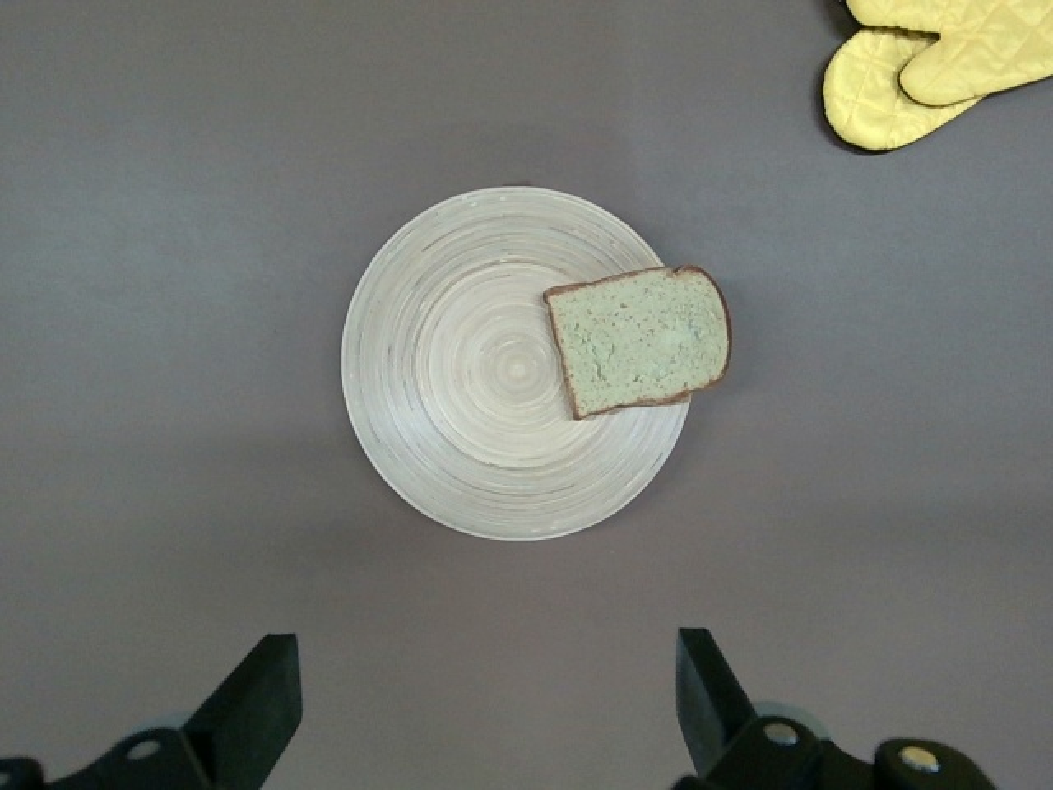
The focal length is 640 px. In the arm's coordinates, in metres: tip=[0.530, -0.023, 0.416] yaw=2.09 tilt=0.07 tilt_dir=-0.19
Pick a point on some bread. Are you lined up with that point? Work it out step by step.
Bread: pixel (642, 336)
Where the gripper would land: (541, 406)
Gap right in the image ~ 0.085 m
Gap up in the image ~ 0.063 m
Image right, in the arm's axes = (cos(yaw), sin(yaw)) = (cos(2.09), sin(2.09)) = (-0.496, 0.868)
Image up, in the arm's axes = (-sin(yaw), cos(yaw)) = (-0.868, -0.496)
Move = gap right * image right + gap up * image up = 0.085 * (-0.496, 0.868) + 0.063 * (-0.868, -0.496) = (-0.097, 0.043) m
Target = tip + move = (0.530, -0.023) + (-0.097, 0.043) = (0.433, 0.020) m
Distance to move = sqrt((-0.097)**2 + 0.043**2) = 0.106 m
Lined up (within 0.02 m)? 0.106 >= 0.02, so no
